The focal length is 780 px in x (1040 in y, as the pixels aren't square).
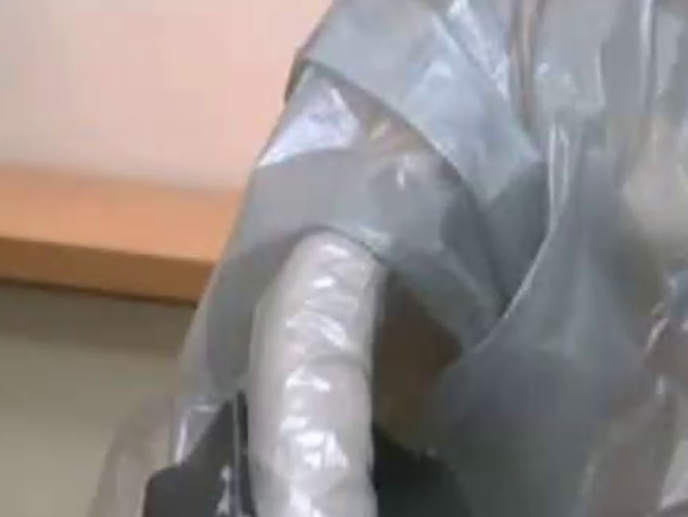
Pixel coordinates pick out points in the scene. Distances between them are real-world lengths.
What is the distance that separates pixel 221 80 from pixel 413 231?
1.660 feet

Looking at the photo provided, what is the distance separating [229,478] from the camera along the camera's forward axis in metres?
0.12

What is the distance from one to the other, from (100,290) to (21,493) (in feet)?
0.27

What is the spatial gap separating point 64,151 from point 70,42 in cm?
6.4

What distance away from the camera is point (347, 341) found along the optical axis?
13.3 centimetres

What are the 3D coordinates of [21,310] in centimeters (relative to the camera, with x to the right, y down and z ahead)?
(-12.9, 1.5, 29.6)

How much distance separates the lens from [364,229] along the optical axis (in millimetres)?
143

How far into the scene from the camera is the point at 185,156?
62.6cm

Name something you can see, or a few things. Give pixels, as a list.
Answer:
- garbage bag (580, 288)

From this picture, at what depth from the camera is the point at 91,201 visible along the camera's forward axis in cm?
43.7

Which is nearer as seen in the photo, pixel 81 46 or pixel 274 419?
pixel 274 419

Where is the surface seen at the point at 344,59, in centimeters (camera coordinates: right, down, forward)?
(0.0, -2.8, 15.7)

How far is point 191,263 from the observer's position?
0.938ft

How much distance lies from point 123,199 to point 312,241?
1.197 ft

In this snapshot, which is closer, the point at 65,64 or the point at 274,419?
the point at 274,419

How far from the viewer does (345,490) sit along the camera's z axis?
0.12 meters

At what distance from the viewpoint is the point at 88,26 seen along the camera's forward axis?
0.60 meters
